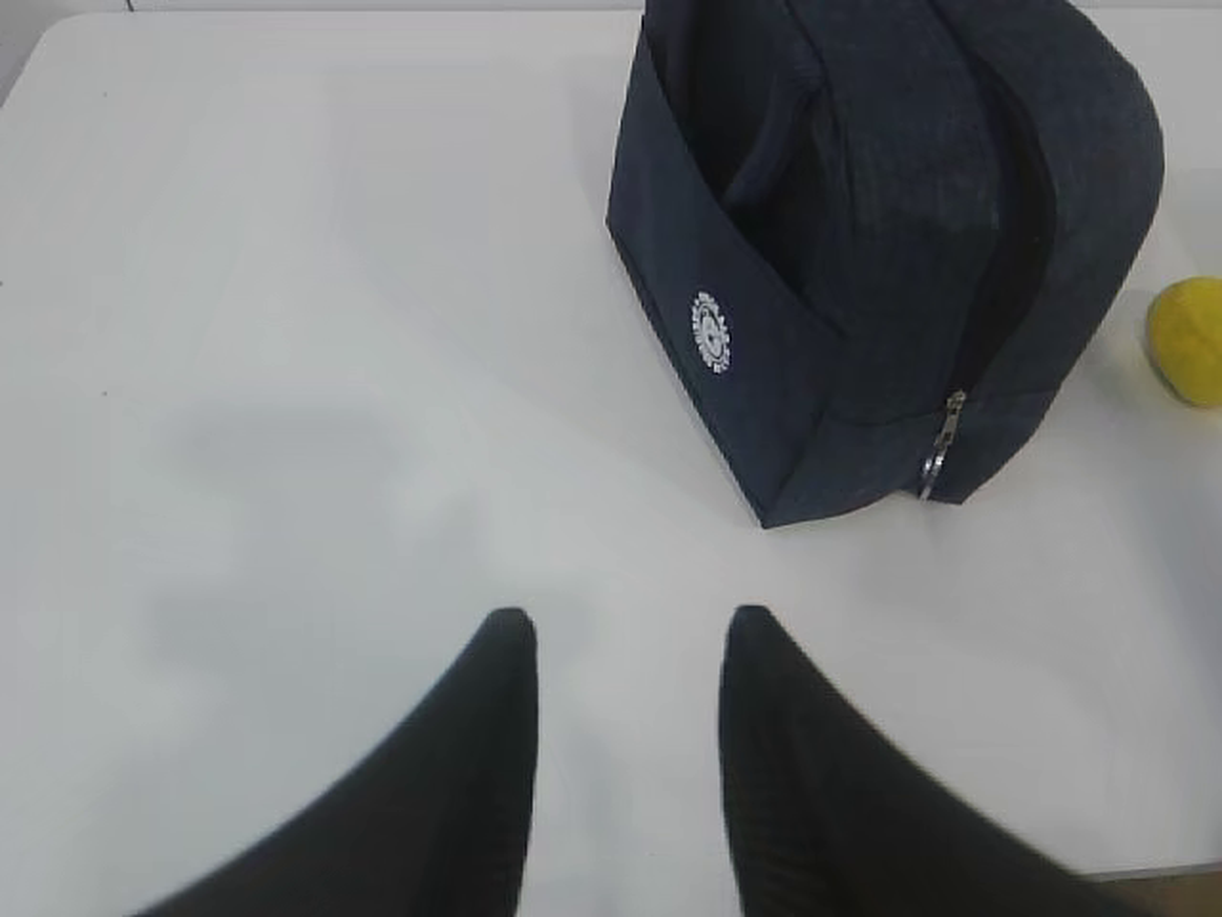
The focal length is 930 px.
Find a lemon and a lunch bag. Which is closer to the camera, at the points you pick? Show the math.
Lemon: at (1188, 342), depth ≈ 40.8 cm
Lunch bag: at (879, 230), depth ≈ 25.9 cm
Comparison: 25.9 < 40.8
Closer to the camera: lunch bag
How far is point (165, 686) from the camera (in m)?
0.32
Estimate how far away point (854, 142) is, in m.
0.26
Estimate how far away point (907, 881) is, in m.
0.07
